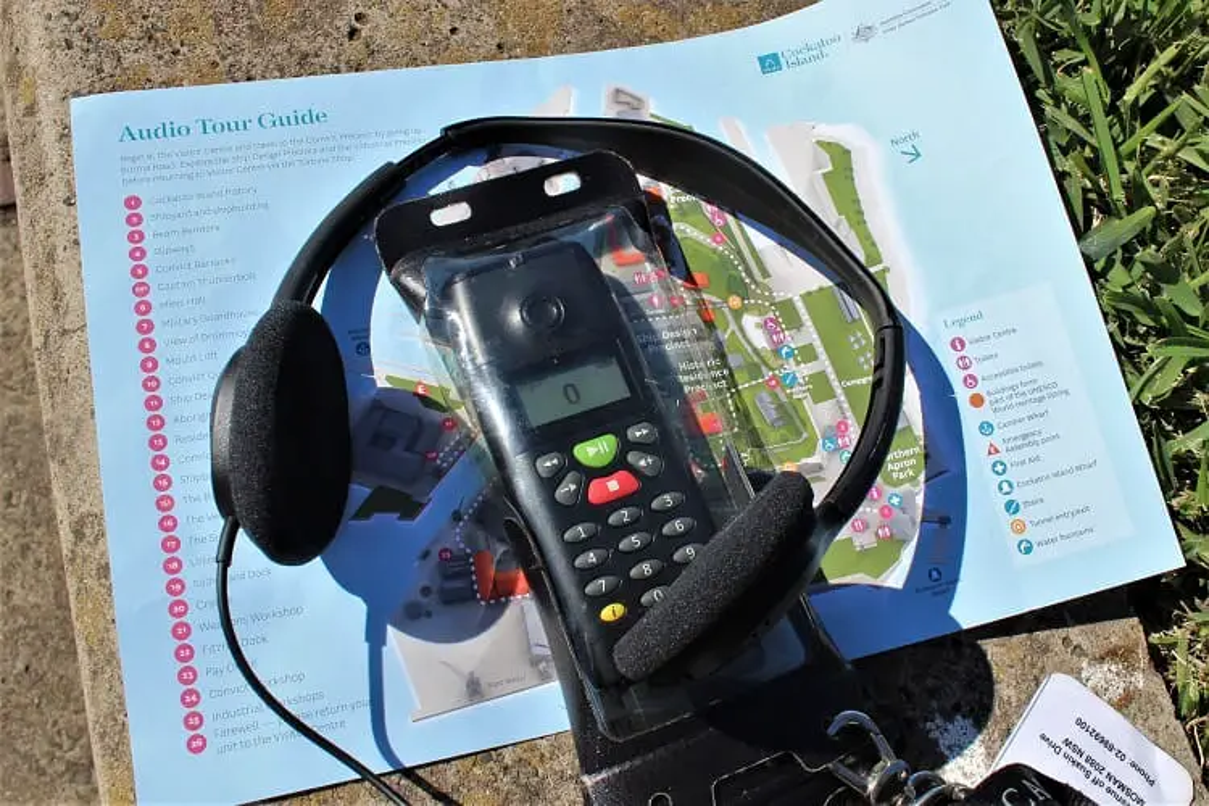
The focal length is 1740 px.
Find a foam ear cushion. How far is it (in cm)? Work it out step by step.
Location: (289, 434)
Endpoints: (289, 302), (289, 563)
Apparent size = 563 - 302 = 261 px
Real size: about 6.7 cm
Depth = focal length * real size / apparent size = 1740 * 6.7 / 261 = 44.7 cm
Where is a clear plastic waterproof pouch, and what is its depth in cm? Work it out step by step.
Location: (589, 405)
Endpoints: (506, 178), (695, 710)
Apparent size = sqrt((695 - 506)^2 + (710 - 178)^2) = 565 px
Real size: about 15.0 cm
Depth = focal length * real size / apparent size = 1740 * 15.0 / 565 = 46.2 cm
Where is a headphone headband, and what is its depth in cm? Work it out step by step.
Location: (690, 179)
Endpoints: (386, 165), (903, 339)
Apparent size = sqrt((903 - 386)^2 + (339 - 165)^2) = 545 px
Real size: about 15.7 cm
Depth = focal length * real size / apparent size = 1740 * 15.7 / 545 = 50.1 cm
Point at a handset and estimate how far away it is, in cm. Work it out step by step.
Location: (574, 437)
Endpoints: (506, 253), (619, 682)
Apparent size = sqrt((619 - 506)^2 + (682 - 253)^2) = 444 px
Real size: about 11.7 cm
Depth = focal length * real size / apparent size = 1740 * 11.7 / 444 = 45.9 cm
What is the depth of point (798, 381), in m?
0.512
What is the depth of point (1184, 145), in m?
0.555
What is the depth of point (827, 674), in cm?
46.1
